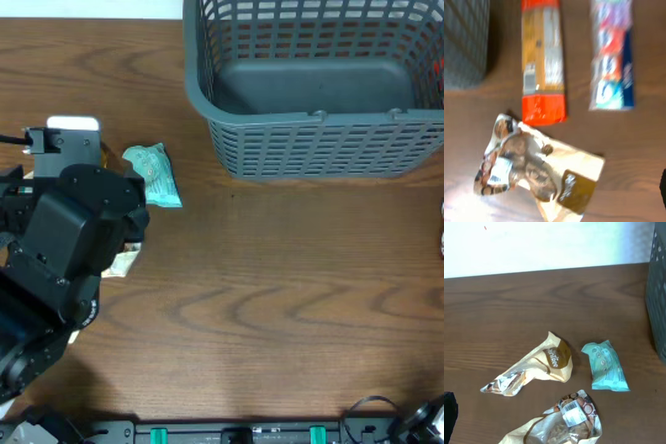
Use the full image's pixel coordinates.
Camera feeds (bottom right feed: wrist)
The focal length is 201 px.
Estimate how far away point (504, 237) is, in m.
0.58
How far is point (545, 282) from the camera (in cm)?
63.5
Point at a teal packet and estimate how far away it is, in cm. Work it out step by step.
Pixel: (605, 367)
Opposite edges: (595, 343), (611, 390)
Span in pixels = sqrt((611 - 595)^2 + (390 - 343)^2) = 50 px
Physical span: about 10.5 cm
Distance from the camera = focal length * physical span / span in pixels = 201 * 10.5 / 50 = 42.2 cm
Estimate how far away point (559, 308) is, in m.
0.57
